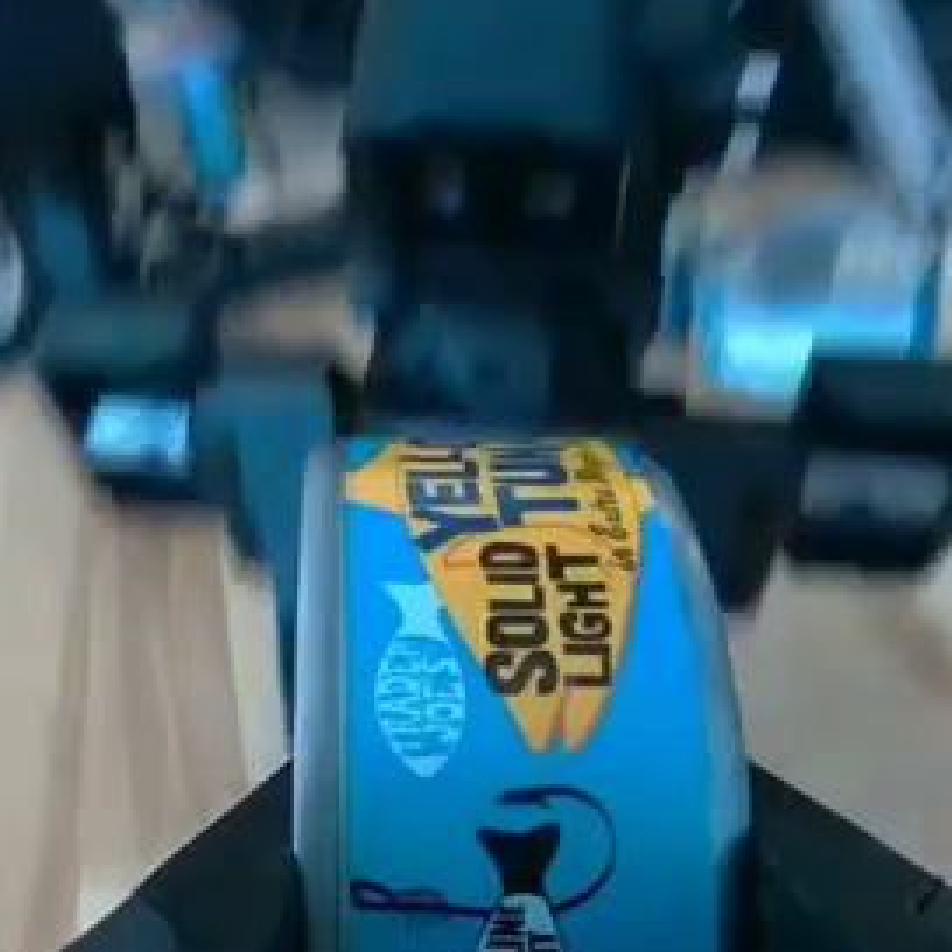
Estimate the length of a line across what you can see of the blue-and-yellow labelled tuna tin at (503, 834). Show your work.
Actual size ≈ 3.2 cm
Edges: (299, 834), (740, 834)
Size in pixels = 740 − 299 = 441 px
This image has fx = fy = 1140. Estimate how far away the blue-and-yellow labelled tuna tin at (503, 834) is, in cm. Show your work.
Distance = focal length × actual size / size in pixels = 1140 × 3.2 / 441 = 8.3 cm
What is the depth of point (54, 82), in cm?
47.6
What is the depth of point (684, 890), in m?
0.08
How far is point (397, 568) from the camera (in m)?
0.09
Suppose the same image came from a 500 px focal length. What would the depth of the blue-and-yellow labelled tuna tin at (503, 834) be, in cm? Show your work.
Distance = focal length × actual size / size in pixels = 500 × 3.2 / 441 = 3.6 cm
